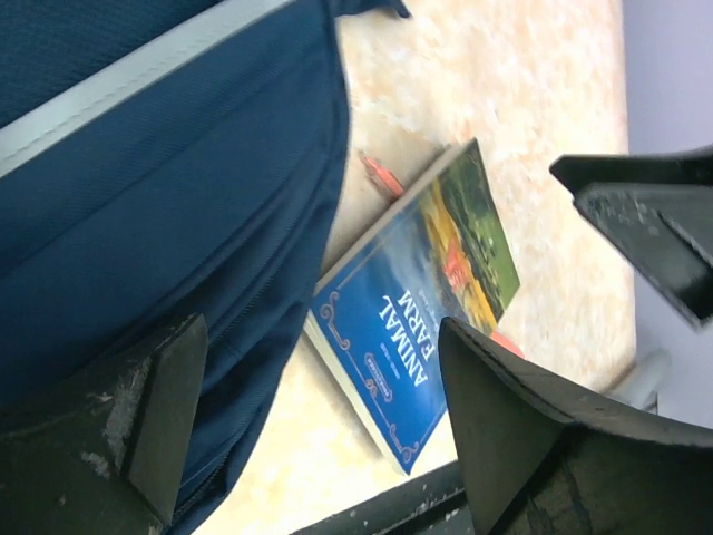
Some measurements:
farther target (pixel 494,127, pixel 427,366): pixel 494,127
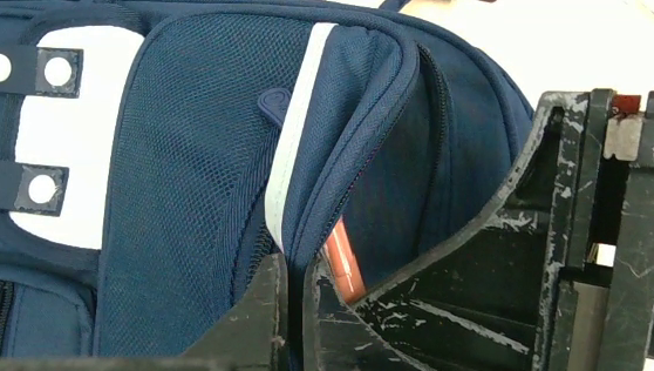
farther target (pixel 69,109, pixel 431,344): pixel 69,109
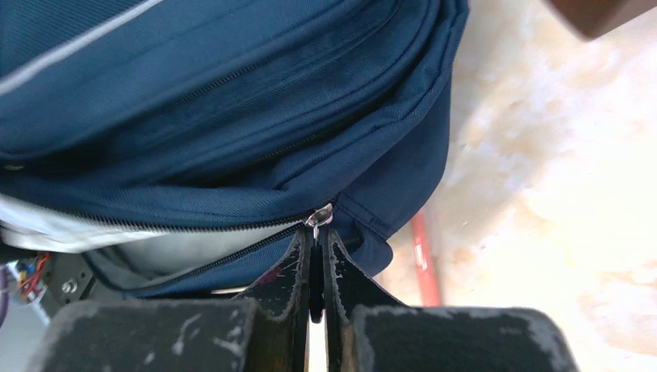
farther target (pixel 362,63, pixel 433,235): pixel 433,235
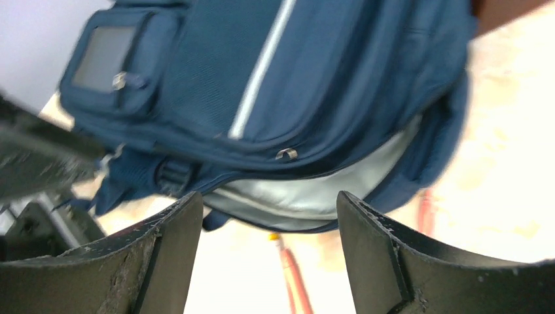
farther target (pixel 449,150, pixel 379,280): pixel 449,150
